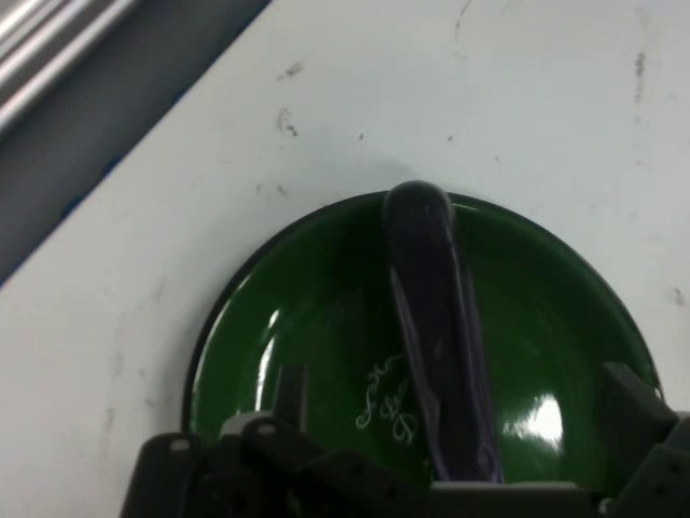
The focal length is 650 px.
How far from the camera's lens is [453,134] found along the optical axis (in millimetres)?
389

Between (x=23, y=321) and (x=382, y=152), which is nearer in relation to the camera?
(x=23, y=321)

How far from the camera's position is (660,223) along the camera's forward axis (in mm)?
378

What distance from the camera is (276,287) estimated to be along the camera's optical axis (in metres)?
0.33

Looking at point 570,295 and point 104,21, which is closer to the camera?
point 570,295

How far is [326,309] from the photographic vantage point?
13.38 inches

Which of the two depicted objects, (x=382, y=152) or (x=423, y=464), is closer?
(x=423, y=464)

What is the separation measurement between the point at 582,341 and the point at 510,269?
0.05 m

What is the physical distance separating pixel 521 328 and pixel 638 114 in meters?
0.16

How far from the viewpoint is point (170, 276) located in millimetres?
346

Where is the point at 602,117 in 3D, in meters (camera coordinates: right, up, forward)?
(0.156, 0.086, 0.400)

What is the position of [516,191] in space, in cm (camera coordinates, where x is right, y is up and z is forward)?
(9.9, 3.9, 37.9)

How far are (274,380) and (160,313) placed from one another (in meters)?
0.07

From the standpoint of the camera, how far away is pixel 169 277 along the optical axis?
1.134 ft

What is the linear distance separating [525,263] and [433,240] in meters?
0.07

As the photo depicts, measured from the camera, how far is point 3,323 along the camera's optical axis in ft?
1.09

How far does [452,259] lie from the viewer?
11.78 inches

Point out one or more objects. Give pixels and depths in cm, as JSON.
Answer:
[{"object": "green plate", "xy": [313, 323], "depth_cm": 33.7}, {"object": "eggplant", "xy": [431, 313], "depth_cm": 29.6}]
